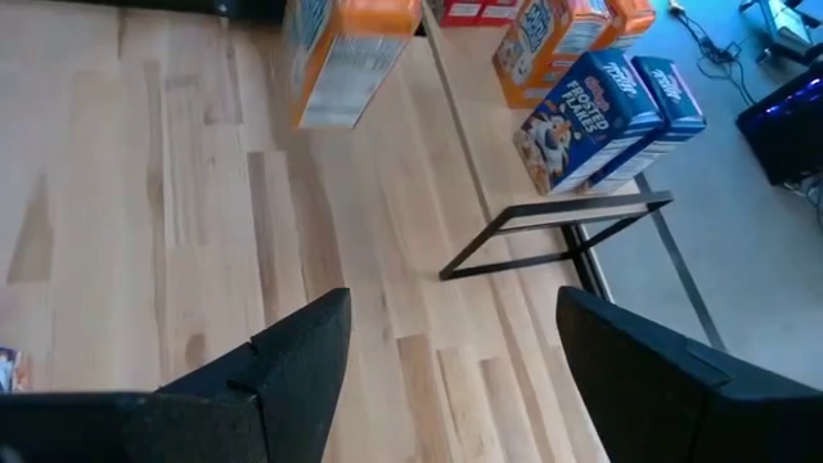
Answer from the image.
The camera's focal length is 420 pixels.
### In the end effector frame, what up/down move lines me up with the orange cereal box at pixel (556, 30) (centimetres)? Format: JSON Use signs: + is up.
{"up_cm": 9.4}

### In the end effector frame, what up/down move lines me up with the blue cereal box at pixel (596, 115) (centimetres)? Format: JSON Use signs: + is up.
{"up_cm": 2.6}

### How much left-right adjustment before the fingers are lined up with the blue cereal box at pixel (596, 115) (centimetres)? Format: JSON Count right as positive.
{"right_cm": 13.2}

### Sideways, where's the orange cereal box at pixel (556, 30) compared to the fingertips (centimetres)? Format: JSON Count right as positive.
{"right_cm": 11.0}

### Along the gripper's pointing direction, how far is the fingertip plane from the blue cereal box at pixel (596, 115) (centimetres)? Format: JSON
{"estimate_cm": 25.4}

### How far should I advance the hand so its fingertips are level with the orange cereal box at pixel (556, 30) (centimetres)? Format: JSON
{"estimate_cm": 31.5}

